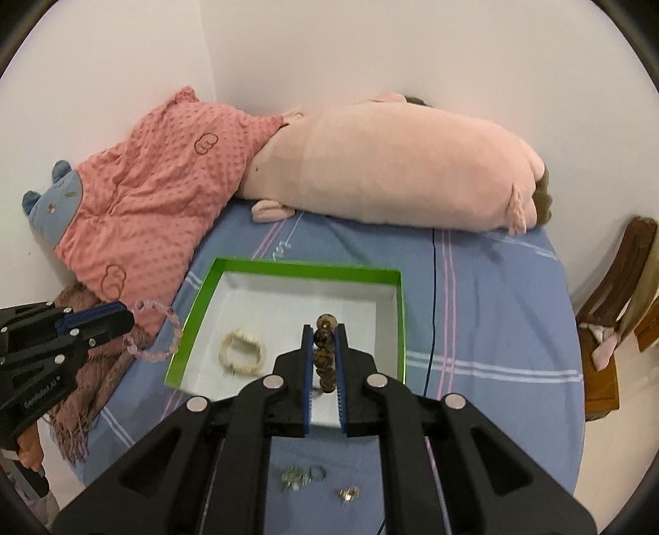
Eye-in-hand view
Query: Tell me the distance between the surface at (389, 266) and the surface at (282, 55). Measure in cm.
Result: About 57.9 centimeters apart.
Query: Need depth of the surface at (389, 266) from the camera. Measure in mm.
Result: I'd estimate 428 millimeters.
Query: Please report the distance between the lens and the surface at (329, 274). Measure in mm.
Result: Depth: 355 millimeters.
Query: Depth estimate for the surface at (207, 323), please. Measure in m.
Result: Depth: 0.347 meters.
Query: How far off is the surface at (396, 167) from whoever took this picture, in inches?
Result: Its depth is about 15.7 inches.
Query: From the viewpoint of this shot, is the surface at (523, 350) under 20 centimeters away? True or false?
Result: False.
